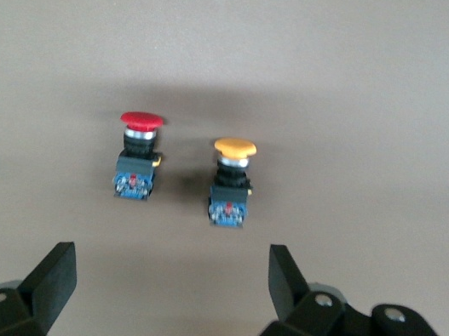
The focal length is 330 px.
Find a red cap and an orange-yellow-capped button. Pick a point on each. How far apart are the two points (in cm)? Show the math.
Red cap: pixel (139, 121), depth ≈ 29.6 cm
Orange-yellow-capped button: pixel (238, 149), depth ≈ 30.2 cm
Offset in the image plane ≈ 9.3 cm
Depth offset = 30.2 - 29.6 = 0.6 cm
Total distance = sqrt(offset in the image plane^2 + depth offset^2) = sqrt(9.3^2 + 0.6^2) = 9.3 cm
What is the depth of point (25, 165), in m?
0.331
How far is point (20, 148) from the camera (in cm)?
32.8
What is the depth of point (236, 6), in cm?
30.4
